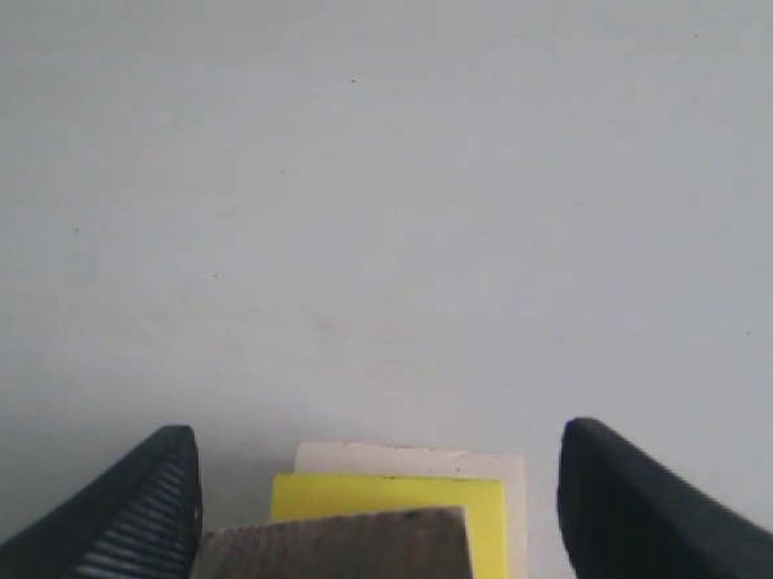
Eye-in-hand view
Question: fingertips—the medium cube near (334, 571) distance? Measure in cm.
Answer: 1.9 centimeters

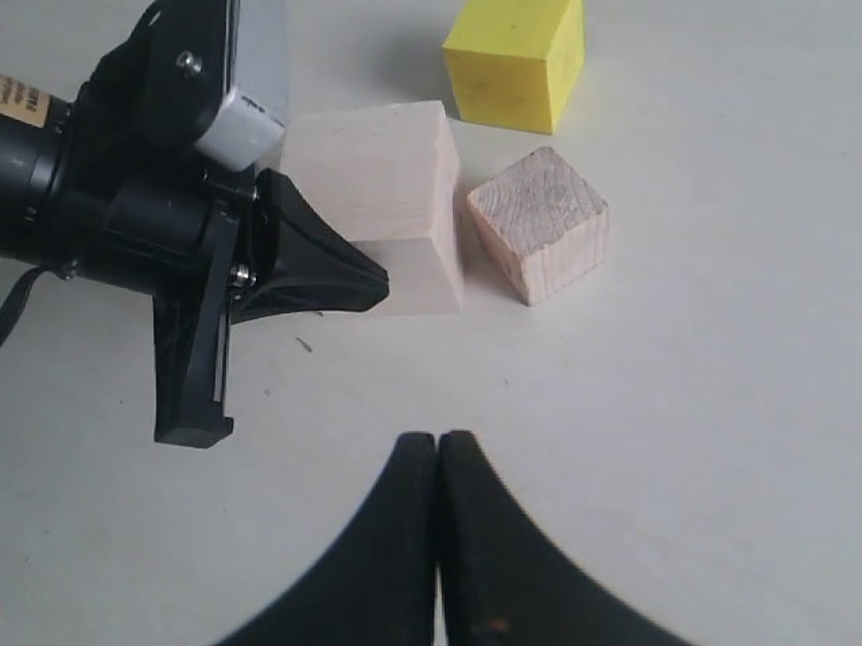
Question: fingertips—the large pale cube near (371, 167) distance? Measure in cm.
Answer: 21.7 centimeters

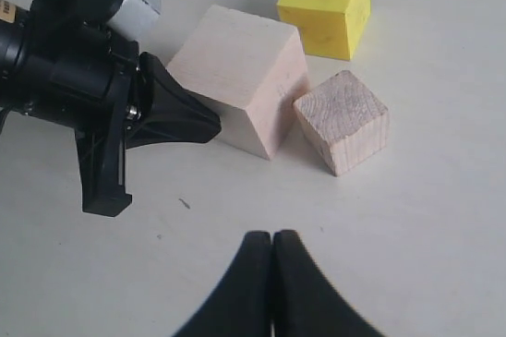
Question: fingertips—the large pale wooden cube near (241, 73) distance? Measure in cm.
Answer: 22.0 centimeters

